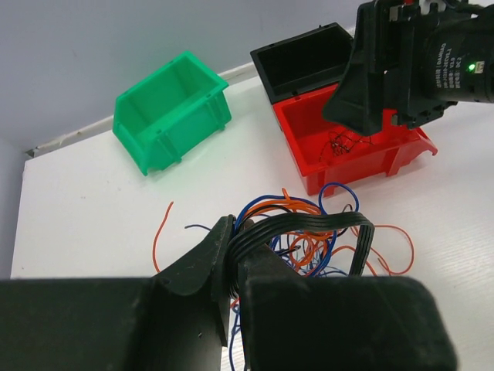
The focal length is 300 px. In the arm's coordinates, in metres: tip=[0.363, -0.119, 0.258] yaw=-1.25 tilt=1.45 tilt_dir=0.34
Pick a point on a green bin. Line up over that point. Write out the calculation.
Green bin: pixel (164, 131)
Where the gripper would land: (285, 311)
Error right in the image ≈ -0.145 m
Error up in the image ≈ 0.227 m
Image right, in the arm's axes = (cos(yaw), sin(yaw)) = (cos(-1.25), sin(-1.25)) = (0.315, -0.949)
Image up, in the arm's axes = (-sin(yaw), cos(yaw)) = (0.949, 0.315)
Move = error right * image right + error up * image up = -0.145 * (0.315, -0.949) + 0.227 * (0.949, 0.315) = (0.170, 0.209) m
Goal = tip + move = (0.363, -0.119) + (0.170, 0.209) = (0.533, 0.090) m
Distance to move = sqrt(0.170^2 + 0.209^2) = 0.269 m
Lined up before moving (within 0.02 m)? 0.269 >= 0.02, so no
